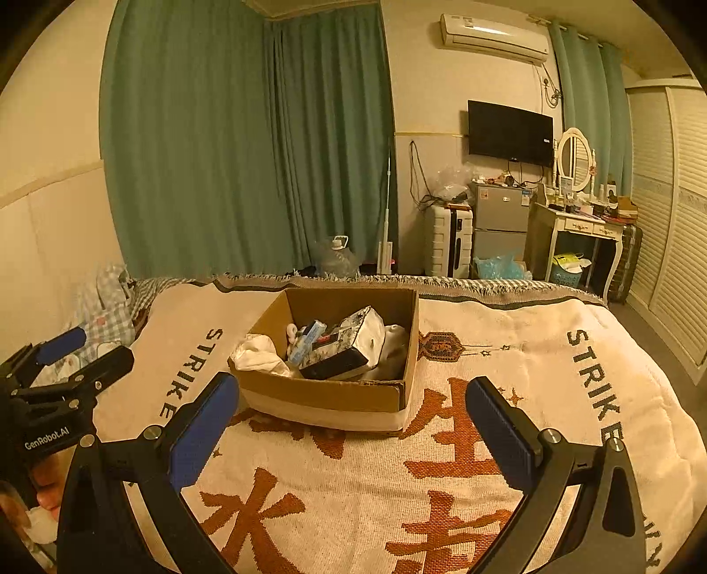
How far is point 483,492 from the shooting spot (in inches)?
8.80

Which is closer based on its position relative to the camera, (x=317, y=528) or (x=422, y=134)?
(x=317, y=528)

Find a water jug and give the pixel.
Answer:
(338, 261)

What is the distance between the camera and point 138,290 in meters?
0.695

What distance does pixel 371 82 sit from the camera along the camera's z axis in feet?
5.250

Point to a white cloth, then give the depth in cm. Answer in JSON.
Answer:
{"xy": [256, 356], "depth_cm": 29.4}

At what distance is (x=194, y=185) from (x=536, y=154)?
7.378ft

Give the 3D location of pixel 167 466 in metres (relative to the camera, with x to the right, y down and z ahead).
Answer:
(-0.052, 0.047, 0.052)

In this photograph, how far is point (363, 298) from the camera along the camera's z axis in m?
0.417

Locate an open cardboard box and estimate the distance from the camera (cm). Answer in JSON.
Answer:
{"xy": [327, 393], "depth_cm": 27.0}

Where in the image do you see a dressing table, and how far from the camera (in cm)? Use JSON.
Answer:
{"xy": [580, 229], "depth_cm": 134.2}

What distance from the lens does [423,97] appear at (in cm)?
155.5

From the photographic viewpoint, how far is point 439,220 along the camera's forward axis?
1587 millimetres

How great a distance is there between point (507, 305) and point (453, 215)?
1.210m

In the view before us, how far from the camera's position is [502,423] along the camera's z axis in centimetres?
7.5

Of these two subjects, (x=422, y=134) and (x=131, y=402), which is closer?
(x=131, y=402)

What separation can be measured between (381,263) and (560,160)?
67.50 inches

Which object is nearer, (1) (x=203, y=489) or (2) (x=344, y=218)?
(1) (x=203, y=489)

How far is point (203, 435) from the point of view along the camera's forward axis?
0.074 metres

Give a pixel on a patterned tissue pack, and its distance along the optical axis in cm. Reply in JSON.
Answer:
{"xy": [354, 342], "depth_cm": 31.2}

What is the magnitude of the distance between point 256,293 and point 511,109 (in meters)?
2.077

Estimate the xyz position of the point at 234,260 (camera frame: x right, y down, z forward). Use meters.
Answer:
(-0.696, -0.212, 1.501)
